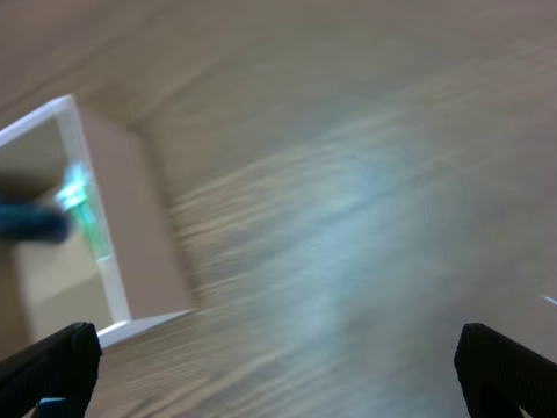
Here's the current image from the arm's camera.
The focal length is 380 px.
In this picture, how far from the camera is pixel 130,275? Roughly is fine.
27 centimeters
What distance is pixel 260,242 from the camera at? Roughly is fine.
34 centimeters
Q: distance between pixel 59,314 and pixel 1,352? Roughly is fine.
6 centimeters
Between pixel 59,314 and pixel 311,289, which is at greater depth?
Pixel 59,314
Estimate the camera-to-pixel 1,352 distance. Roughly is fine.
35 centimeters
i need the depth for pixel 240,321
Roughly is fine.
33 centimeters
